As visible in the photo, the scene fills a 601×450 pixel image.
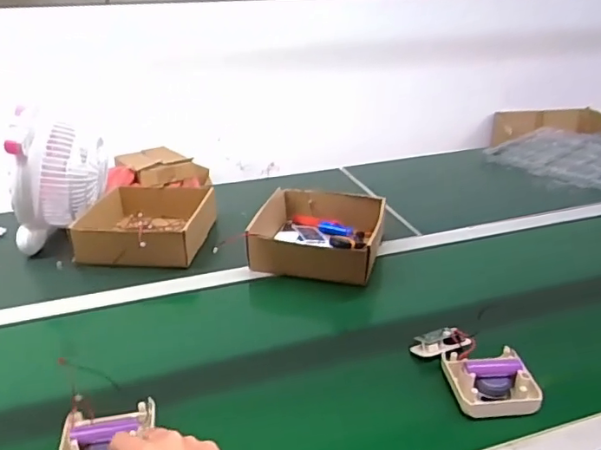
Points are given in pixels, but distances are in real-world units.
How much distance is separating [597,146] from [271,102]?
151.1cm

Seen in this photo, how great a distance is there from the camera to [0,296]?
0.851 m

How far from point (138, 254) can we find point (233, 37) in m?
1.757

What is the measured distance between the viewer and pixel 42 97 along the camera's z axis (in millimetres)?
2247

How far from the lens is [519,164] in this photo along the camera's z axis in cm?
127.7

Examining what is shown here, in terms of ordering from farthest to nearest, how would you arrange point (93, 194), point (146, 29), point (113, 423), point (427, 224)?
point (146, 29)
point (427, 224)
point (93, 194)
point (113, 423)

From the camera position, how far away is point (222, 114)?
2480 mm

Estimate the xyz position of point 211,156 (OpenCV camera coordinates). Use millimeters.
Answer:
(-424, -326, 2505)

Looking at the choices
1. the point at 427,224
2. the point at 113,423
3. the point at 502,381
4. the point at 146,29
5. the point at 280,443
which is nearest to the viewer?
the point at 113,423

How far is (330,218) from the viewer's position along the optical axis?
99.1 cm

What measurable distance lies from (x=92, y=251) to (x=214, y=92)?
172.9cm

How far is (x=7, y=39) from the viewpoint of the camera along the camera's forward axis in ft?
7.260

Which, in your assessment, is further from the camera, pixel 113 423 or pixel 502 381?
pixel 502 381

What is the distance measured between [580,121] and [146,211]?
2157 millimetres

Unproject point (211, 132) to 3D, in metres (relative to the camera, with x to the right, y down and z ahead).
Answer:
(-0.424, -0.441, 2.501)

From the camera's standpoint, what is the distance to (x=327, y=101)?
96.94 inches

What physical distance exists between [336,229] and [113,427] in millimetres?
536

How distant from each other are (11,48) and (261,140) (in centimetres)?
112.7

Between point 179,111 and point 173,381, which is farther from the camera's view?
point 179,111

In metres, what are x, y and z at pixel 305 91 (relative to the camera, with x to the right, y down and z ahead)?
(0.024, -0.624, 2.460)

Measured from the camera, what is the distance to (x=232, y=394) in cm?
73.3

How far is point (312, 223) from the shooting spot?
1005mm

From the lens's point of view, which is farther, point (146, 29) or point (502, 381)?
point (146, 29)
